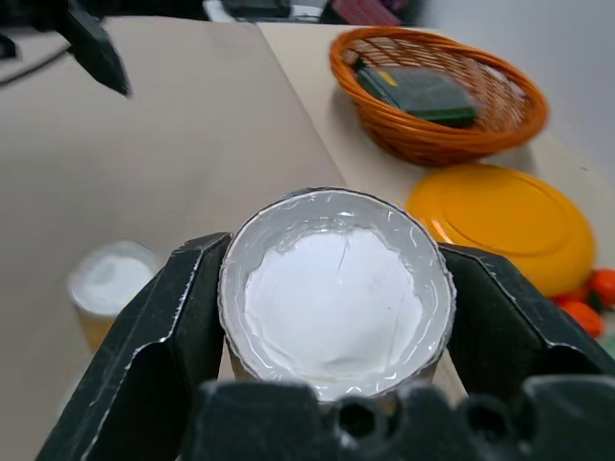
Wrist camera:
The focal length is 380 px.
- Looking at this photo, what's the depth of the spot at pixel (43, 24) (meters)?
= 0.210
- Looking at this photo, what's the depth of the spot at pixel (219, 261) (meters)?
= 0.090
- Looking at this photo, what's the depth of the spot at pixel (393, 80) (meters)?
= 0.523
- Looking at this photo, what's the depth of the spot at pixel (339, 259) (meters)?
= 0.087
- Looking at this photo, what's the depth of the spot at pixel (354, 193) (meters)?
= 0.093
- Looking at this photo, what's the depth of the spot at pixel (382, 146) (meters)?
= 0.483
